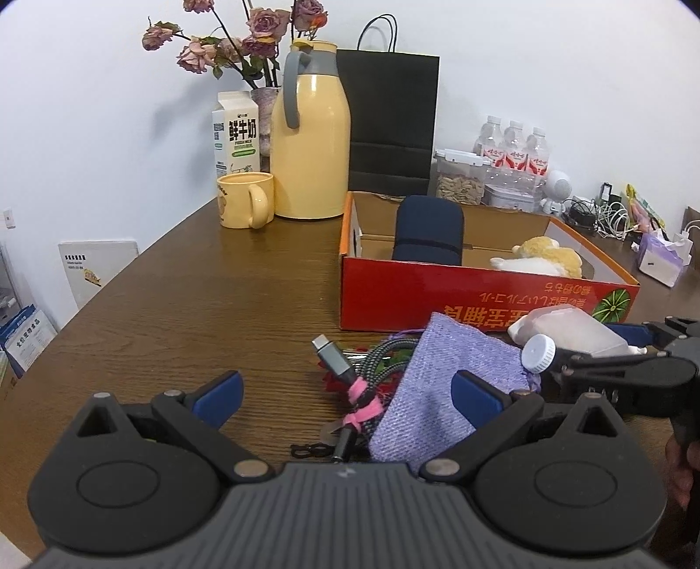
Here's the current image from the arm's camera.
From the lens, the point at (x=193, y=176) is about 29.1 in away.
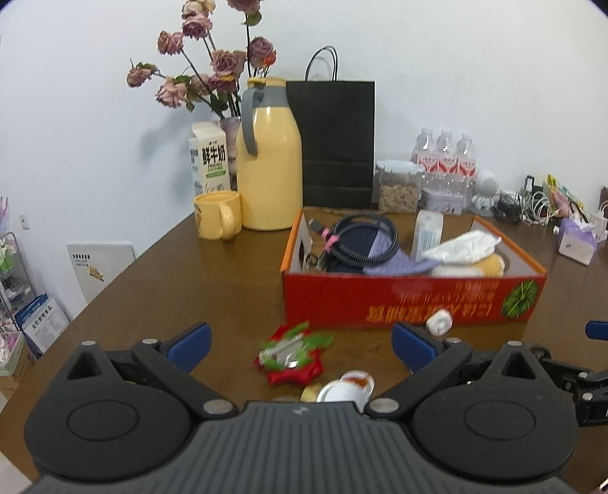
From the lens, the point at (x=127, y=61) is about 24.7 in away.
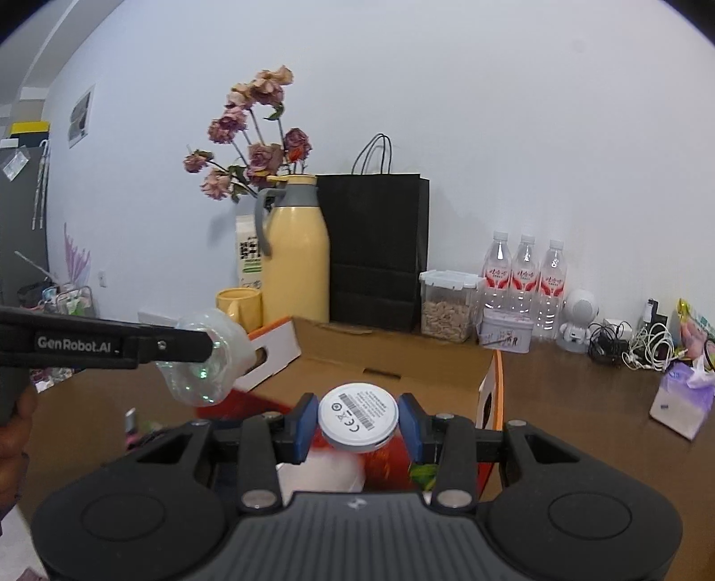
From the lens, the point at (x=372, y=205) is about 25.7 in away.
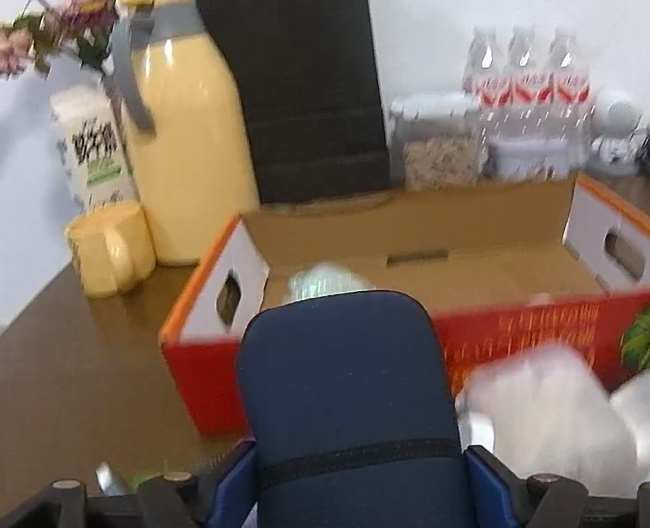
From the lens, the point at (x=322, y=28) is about 23.4 in away.
